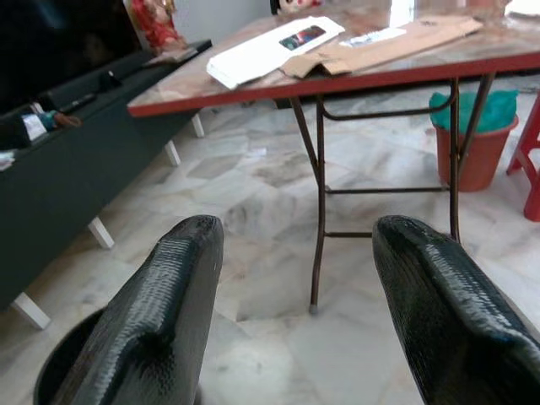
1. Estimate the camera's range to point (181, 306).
6.0 centimeters
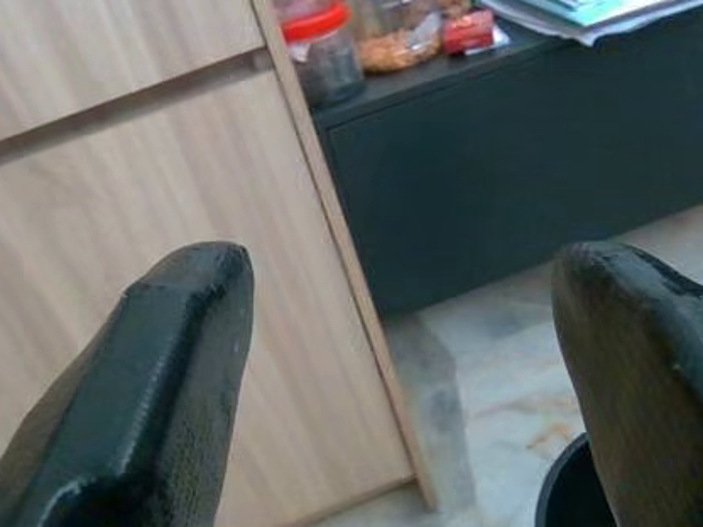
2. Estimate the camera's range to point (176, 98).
58.3 centimeters
